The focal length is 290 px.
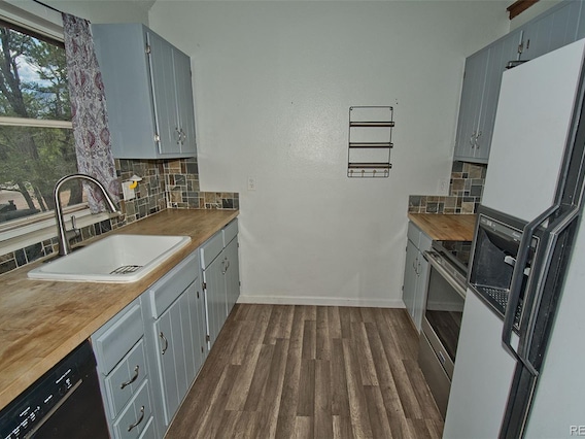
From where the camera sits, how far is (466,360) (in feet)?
3.86

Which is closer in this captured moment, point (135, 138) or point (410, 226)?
point (135, 138)

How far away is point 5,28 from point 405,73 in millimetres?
2483

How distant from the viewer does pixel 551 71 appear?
0.78 metres

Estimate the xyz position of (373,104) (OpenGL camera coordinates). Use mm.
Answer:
(688, 971, -2454)

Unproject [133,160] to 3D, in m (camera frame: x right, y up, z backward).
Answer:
(-1.21, 0.45, -2.32)

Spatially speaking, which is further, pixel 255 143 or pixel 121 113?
pixel 255 143

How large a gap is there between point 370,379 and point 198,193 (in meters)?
2.12

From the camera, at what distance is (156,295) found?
1402mm

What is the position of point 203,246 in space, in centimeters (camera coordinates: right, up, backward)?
(-59, -18, -199)

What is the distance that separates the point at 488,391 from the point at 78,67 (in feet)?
8.27

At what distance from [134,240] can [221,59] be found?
5.40 feet

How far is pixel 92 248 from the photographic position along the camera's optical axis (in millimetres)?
1731

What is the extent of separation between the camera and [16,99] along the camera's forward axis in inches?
60.1

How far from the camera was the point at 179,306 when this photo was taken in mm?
1674

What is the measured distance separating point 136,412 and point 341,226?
1981 mm

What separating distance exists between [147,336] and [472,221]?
8.06 ft

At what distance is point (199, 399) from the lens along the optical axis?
73.0 inches

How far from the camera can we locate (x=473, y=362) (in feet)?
3.68

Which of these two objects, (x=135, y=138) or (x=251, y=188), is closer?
(x=135, y=138)

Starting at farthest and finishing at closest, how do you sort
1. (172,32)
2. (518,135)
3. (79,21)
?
(172,32) → (79,21) → (518,135)

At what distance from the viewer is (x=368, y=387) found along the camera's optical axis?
6.25ft

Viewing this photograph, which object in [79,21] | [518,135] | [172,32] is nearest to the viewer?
[518,135]
